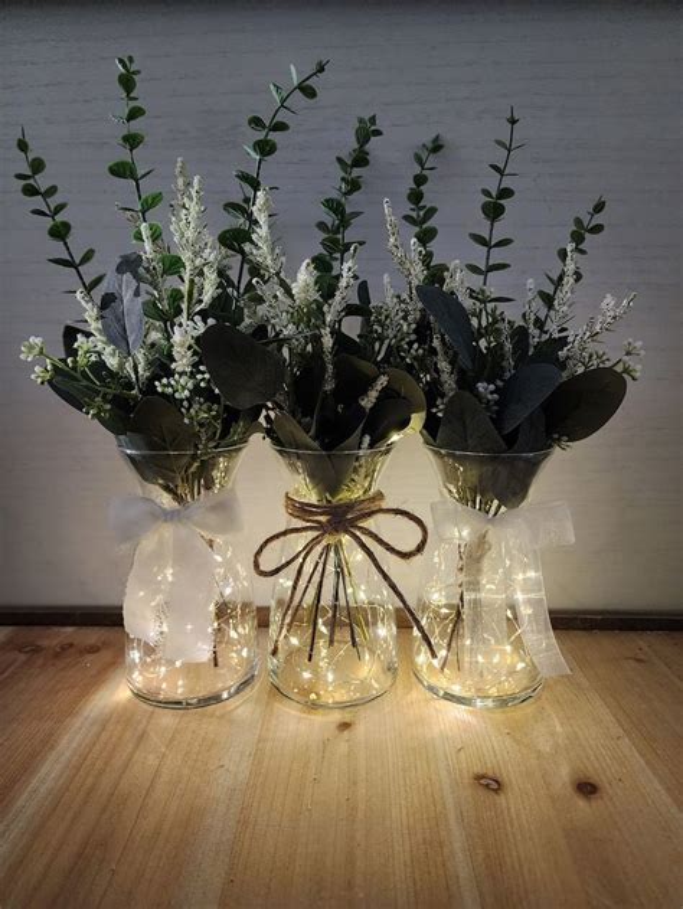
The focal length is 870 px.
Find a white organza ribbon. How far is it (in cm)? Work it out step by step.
Position in the image: (507, 574)
Edge pixels: (493, 516), (542, 674)
Size in the image = √((542 − 493)² + (674 − 516)²) = 165 px
True size ≈ 10.1 cm
Distance from the camera = focal length × true size ÷ size in the image = 870 × 10.1 ÷ 165 = 53.3 cm
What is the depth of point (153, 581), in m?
0.521
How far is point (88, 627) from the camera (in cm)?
66.5
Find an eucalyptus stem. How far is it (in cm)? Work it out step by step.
Position in the image: (267, 136)
Edge pixels: (235, 288), (319, 61)
Size in the image = √((319 − 235)² + (288 − 61)²) = 242 px
True size ≈ 14.5 cm
Distance from the camera = focal length × true size ÷ size in the image = 870 × 14.5 ÷ 242 = 52.1 cm
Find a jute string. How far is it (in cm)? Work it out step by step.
Position in the image: (329, 536)
Edge pixels: (254, 566), (427, 538)
Size in the image = √((427 − 254)² + (566 − 538)²) = 175 px
True size ≈ 10.7 cm
Distance from the camera = focal length × true size ÷ size in the image = 870 × 10.7 ÷ 175 = 53.2 cm
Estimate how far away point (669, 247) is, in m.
0.622
